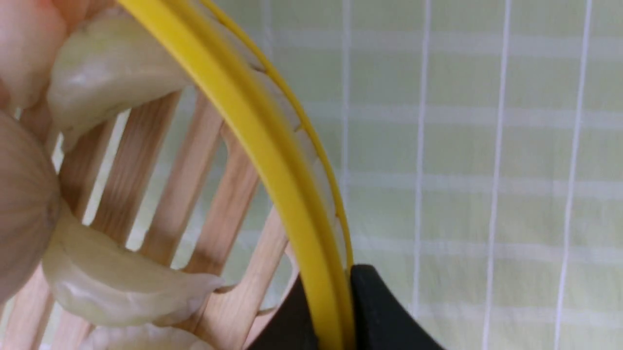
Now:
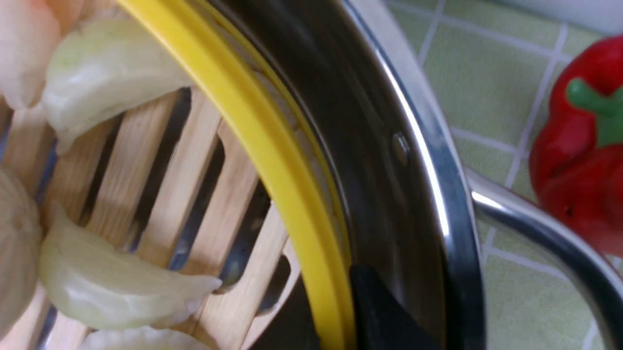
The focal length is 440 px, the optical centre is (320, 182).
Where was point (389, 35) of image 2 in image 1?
out of view
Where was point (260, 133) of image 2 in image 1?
moved
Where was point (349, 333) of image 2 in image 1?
on the gripper
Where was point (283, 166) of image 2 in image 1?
moved
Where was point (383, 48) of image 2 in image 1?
out of view
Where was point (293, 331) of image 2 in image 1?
on the gripper
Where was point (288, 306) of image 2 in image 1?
on the gripper
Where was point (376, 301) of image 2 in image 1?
on the gripper
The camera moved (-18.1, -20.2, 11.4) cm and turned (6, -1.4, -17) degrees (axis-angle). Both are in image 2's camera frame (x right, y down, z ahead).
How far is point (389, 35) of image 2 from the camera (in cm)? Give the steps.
In image 1: out of view, so can't triangulate
Depth by eye ≈ 9.7 cm
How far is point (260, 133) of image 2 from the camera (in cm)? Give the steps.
In image 1: it moved, so can't triangulate
Depth by eye ≈ 7.4 cm
